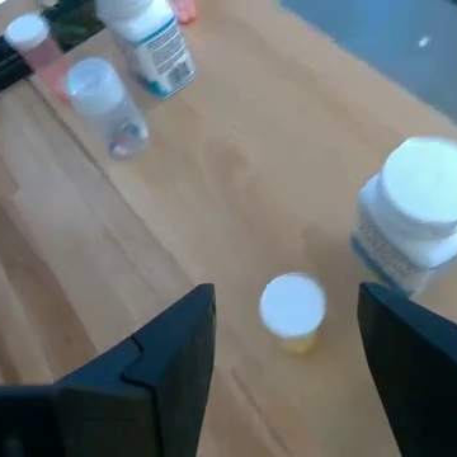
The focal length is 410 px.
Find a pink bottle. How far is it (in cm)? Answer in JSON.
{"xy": [27, 37], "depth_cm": 27.0}
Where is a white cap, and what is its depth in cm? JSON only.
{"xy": [95, 88], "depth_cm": 25.1}
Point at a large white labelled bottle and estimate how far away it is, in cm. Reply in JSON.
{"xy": [140, 20], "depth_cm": 25.6}
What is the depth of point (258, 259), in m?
0.25
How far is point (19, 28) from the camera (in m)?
0.27
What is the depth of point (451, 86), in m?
1.51
